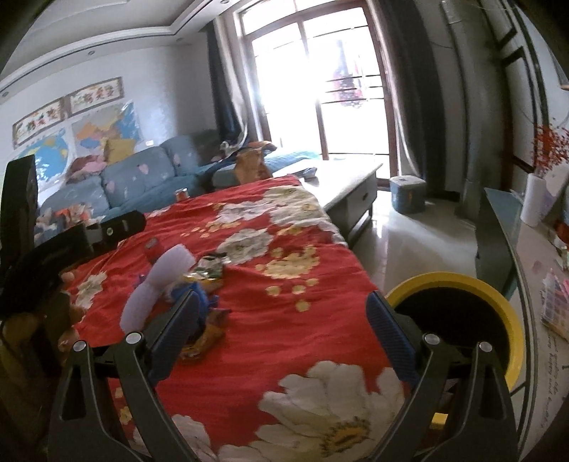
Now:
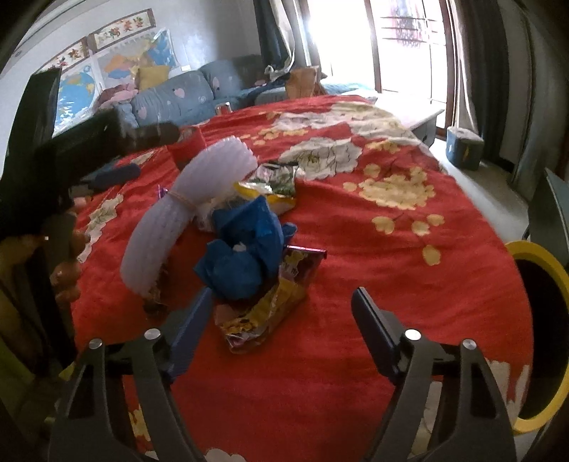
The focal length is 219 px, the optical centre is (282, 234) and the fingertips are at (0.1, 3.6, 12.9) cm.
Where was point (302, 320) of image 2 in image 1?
[222, 346]
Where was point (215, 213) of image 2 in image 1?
[173, 290]
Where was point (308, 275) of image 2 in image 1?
[222, 322]
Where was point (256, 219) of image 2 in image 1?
[194, 294]
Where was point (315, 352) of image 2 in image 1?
[227, 360]
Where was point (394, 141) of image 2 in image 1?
[298, 225]
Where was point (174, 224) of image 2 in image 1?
[151, 298]
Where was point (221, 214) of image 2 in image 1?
[176, 291]
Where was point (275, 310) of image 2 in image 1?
[205, 340]
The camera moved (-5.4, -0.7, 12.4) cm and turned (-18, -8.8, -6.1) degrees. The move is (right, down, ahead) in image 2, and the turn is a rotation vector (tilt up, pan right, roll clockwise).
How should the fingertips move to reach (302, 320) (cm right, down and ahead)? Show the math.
Same point in image 1: (222, 346)
Lens distortion: too large to triangulate
Depth by eye: about 12.8 cm
Right of the camera: about 1.3 cm
Down from the camera: about 5.3 cm
Offset = (right, down, depth) - fingertips = (1.3, 5.3, 12.8) - (0.1, 3.6, 12.9) = (1.2, 1.7, -0.1) cm
Between the fingers? maybe
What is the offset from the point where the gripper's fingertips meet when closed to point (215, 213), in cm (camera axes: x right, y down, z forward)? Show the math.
Same point in image 1: (173, 290)
Lens distortion: too large to triangulate
Depth by eye: about 17.1 cm
Right of the camera: about -5.5 cm
Down from the camera: about -1.7 cm
Offset = (right, down, depth) - fingertips = (-5.5, -1.7, 17.1) - (0.1, 3.6, 12.9) = (-5.6, -5.3, 4.2) cm
Between the fingers? no
